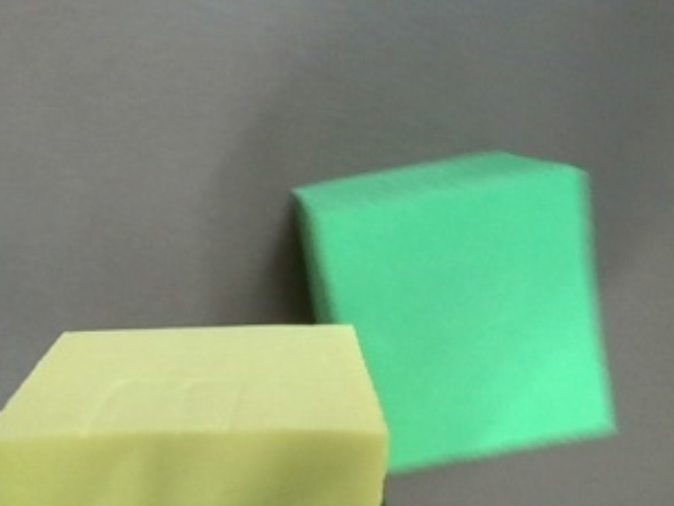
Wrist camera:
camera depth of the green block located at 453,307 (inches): 7.7
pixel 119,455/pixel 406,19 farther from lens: pixel 406,19
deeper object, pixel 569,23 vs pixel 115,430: pixel 569,23
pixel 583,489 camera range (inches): 10.8
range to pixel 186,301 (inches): 9.8
